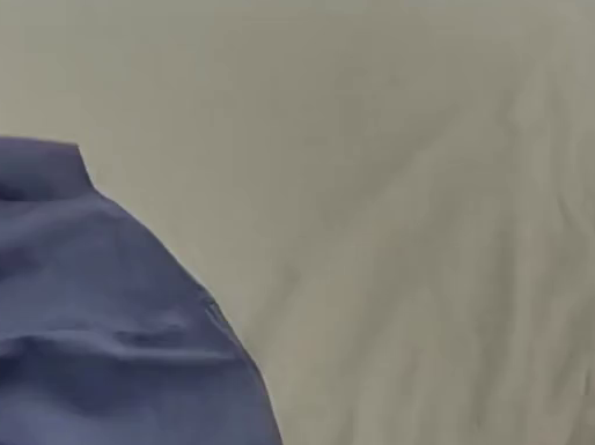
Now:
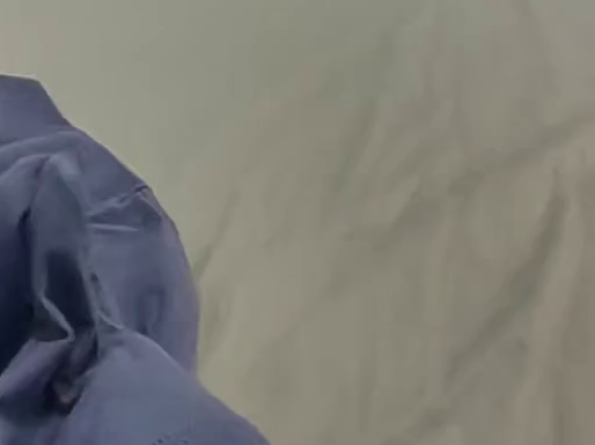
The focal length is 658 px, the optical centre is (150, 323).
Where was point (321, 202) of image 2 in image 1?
[461, 433]
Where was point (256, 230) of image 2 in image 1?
out of view
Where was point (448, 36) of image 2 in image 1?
[567, 119]
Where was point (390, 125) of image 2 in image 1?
[532, 280]
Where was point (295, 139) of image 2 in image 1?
[416, 303]
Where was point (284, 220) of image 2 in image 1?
out of view
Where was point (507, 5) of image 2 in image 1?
out of view
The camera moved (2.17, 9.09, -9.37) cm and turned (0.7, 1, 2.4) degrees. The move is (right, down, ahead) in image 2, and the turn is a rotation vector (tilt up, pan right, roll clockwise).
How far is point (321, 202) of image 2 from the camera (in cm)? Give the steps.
Match in image 1: (461, 433)
Lens distortion: too large to triangulate
Depth ≈ 29.7 cm
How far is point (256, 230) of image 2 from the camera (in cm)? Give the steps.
Match in image 1: out of view, so can't triangulate
Depth ≈ 28.4 cm
